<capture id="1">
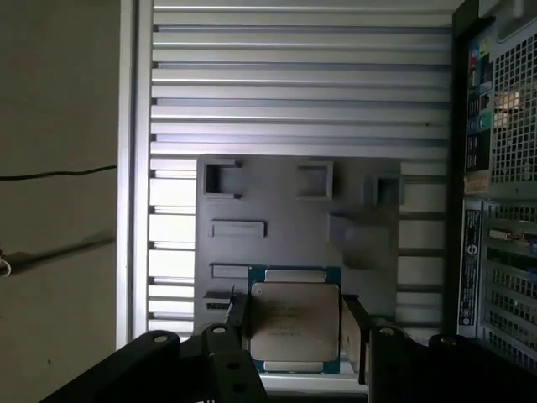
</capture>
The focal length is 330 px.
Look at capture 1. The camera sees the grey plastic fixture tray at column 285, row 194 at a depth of thirty-six centimetres.
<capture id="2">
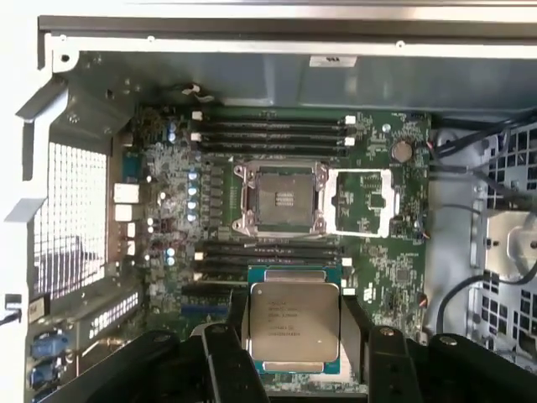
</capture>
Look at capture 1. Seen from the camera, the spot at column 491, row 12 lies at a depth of twenty-nine centimetres.
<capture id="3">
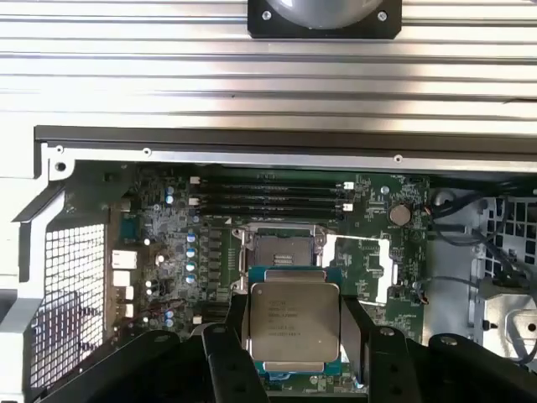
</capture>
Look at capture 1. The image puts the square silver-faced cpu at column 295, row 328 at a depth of sixteen centimetres.
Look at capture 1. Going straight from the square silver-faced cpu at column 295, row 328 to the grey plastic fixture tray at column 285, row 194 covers twenty-one centimetres.
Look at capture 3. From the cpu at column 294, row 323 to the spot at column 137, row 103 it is fourteen centimetres.
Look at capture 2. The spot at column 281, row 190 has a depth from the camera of thirty-three centimetres.
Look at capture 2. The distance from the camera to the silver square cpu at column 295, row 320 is sixteen centimetres.
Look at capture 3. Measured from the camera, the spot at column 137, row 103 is eighteen centimetres away.
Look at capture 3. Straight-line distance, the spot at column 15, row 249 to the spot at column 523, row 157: thirty centimetres.
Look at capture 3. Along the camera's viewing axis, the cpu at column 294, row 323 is sixteen centimetres out.
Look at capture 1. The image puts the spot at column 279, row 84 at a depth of thirty-six centimetres.
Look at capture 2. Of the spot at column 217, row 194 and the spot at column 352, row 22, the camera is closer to the spot at column 352, row 22.
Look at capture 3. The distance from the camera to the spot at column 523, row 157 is eighteen centimetres.
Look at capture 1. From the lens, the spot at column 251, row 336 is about sixteen centimetres away.
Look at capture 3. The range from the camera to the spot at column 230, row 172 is thirty-three centimetres.
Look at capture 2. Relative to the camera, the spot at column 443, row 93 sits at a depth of twenty-eight centimetres.
